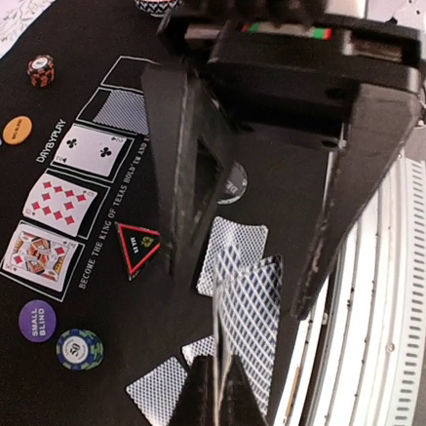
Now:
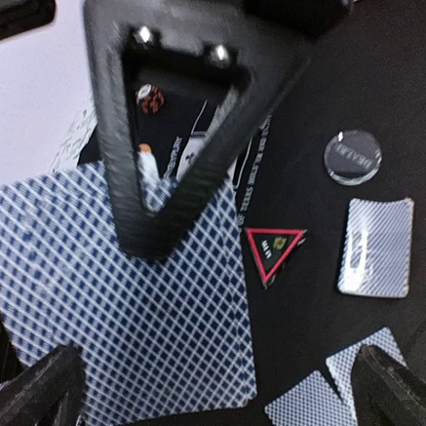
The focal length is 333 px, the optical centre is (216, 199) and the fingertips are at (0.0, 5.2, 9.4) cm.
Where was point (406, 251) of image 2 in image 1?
[256, 268]
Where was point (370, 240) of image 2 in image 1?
[227, 253]
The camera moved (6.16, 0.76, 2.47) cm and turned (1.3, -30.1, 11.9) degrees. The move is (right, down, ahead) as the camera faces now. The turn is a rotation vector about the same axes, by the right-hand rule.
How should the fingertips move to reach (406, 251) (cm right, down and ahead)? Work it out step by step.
Same point in image 1: (256, 268)
Lens distortion: too large to triangulate
Depth ~ 24.2 cm
Right of the camera ~ 15.8 cm
Down from the camera ~ 4.3 cm
From the fingertips = (right, down, depth) - fingertips = (15.8, 4.3, 24.2) - (0.0, 5.2, 9.4) = (15.8, -0.9, 14.8) cm
Would closing now pinch that exact spot? no
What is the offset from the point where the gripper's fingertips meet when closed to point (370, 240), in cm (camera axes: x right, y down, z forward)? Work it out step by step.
Same point in image 1: (227, 253)
Lens distortion: too large to triangulate
Depth ~ 27.1 cm
Right of the camera ~ 13.7 cm
Down from the camera ~ 3.6 cm
From the fingertips = (right, down, depth) - fingertips = (13.7, 3.6, 27.1) - (0.0, 5.2, 9.4) = (13.7, -1.6, 17.7) cm
Would closing now pinch that exact spot? no
